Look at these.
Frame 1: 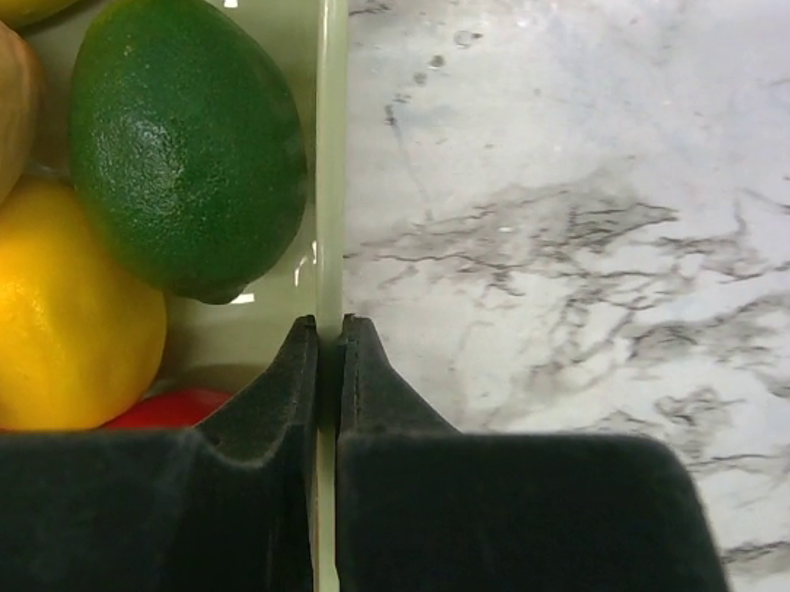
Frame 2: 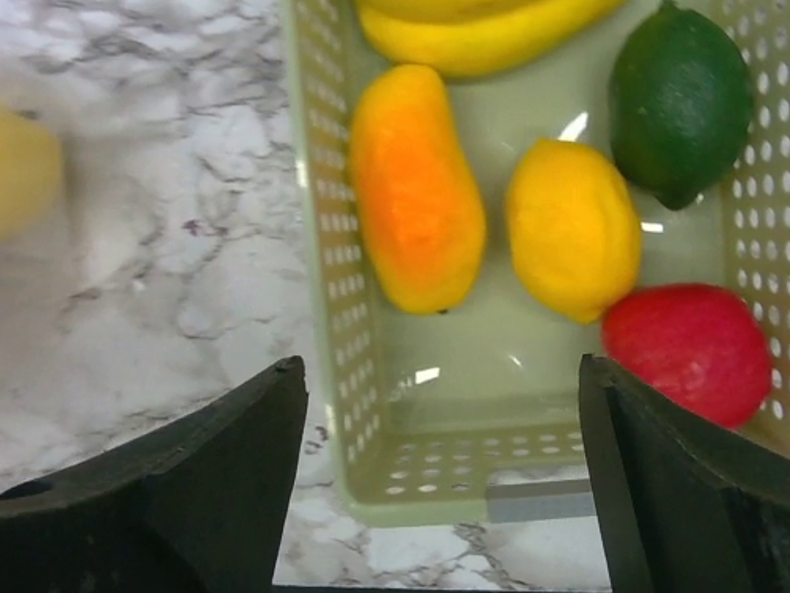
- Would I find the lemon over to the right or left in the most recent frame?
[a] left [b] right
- [b]
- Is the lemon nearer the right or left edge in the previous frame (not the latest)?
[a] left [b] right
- [a]
